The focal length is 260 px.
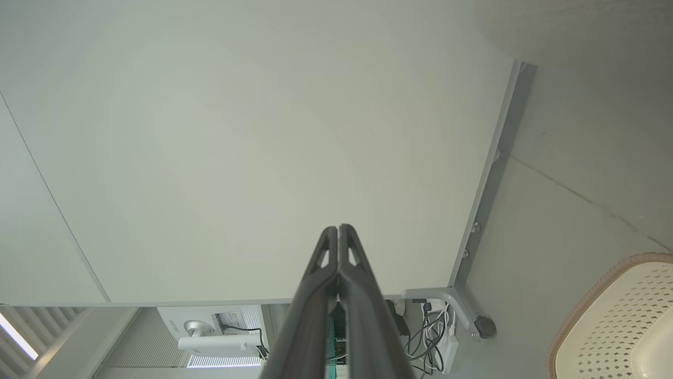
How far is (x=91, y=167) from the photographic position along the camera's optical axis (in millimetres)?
608

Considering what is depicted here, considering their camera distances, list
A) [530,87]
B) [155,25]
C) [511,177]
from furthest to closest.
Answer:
[511,177], [530,87], [155,25]

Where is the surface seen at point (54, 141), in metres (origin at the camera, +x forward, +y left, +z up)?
(0.567, 0.658, 0.161)

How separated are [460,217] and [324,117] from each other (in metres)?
0.51

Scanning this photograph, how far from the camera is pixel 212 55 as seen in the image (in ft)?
1.76

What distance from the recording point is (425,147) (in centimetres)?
67.0

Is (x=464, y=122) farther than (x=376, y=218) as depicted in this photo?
No

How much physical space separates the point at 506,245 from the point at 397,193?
35.2 cm

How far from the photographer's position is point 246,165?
2.157 ft

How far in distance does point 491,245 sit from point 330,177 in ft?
1.81

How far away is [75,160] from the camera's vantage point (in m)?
0.59

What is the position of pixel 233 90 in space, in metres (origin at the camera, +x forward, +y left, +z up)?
(0.574, 0.232, 0.271)

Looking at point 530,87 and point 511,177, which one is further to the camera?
point 511,177

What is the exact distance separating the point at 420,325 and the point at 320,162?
1180 mm

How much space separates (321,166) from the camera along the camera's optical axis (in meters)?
0.68

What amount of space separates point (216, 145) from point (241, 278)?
1.414 ft

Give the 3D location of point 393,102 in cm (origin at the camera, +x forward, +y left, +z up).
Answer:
(61.3, -13.5, 25.9)

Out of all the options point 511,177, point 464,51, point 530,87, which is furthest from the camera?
point 511,177

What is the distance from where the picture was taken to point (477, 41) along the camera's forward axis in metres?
0.56

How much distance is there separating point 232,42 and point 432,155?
21.21 inches

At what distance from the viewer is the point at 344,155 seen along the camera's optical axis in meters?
0.67

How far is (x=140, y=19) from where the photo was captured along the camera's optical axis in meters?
0.49

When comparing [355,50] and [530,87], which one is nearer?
[355,50]
